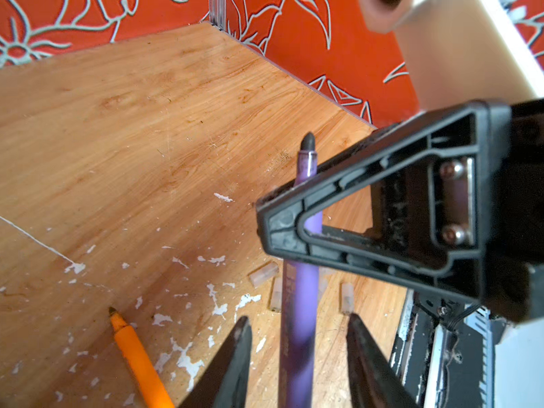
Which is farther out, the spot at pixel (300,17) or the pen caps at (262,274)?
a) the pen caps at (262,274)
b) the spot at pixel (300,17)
b)
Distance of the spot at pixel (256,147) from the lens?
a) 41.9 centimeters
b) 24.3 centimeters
a)
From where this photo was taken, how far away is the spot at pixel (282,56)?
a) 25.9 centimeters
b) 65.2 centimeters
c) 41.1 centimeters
b)
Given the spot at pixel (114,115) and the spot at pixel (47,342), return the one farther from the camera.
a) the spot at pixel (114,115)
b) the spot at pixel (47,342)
a)
